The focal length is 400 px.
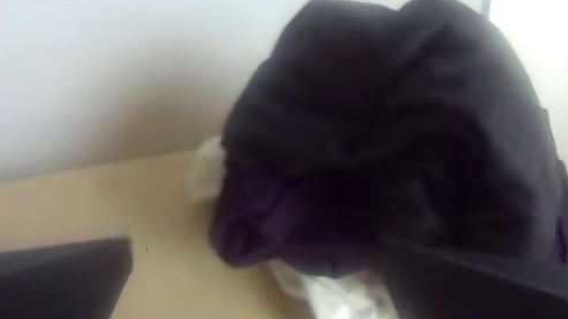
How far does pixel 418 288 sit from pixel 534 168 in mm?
137

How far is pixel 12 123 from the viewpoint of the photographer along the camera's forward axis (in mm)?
534

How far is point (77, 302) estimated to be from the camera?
0.07 m

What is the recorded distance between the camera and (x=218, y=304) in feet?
1.03

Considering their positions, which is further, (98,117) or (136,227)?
(98,117)

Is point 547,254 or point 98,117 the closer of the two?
point 547,254

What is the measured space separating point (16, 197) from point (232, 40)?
369 millimetres

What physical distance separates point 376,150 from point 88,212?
13.14 inches

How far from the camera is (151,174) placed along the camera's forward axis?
1.503ft

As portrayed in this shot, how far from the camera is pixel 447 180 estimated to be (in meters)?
0.20

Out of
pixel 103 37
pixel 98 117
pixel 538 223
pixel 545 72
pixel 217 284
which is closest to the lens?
pixel 538 223

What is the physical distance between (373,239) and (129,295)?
0.711ft

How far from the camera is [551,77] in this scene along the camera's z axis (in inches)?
28.53

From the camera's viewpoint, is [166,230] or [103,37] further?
[103,37]

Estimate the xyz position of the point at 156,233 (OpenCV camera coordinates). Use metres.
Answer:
(-0.127, 0.075, 0.381)

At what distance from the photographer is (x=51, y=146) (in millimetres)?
576

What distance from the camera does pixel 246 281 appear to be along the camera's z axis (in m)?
0.34

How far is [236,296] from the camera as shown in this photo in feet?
1.05

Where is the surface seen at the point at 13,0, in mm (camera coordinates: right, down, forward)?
(-376, -222, 432)

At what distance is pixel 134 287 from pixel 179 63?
34.1cm

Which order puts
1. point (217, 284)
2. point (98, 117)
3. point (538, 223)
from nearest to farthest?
point (538, 223) → point (217, 284) → point (98, 117)

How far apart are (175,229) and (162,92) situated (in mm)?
264

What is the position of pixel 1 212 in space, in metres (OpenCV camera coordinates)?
(-0.347, 0.069, 0.401)
